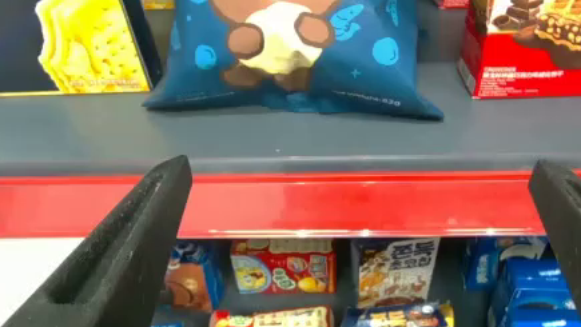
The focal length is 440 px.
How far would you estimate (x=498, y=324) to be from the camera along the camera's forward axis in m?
0.49

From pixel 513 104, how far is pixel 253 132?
18.1 centimetres

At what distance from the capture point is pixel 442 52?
0.37m

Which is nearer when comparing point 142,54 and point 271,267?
point 142,54

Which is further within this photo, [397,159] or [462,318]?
[462,318]

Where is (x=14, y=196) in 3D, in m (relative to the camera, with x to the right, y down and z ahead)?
(-0.163, 0.020, 0.278)

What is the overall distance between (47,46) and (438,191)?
0.914 ft

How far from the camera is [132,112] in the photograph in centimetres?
32.4

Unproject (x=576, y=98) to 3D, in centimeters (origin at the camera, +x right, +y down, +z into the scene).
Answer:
(20.4, -4.7, 30.8)

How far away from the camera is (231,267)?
0.64 m

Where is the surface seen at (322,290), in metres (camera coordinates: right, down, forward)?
(0.044, 0.173, 0.600)

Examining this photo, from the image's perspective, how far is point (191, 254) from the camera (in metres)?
0.56

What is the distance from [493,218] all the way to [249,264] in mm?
378

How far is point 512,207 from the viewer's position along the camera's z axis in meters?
0.26

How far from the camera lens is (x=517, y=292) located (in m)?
0.48

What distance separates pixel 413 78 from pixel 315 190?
0.09 m

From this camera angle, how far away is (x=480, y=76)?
11.87 inches

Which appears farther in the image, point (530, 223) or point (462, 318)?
point (462, 318)

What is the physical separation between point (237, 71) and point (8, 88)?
0.615 ft

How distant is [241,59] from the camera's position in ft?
0.89

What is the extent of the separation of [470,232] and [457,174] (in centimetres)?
3.8
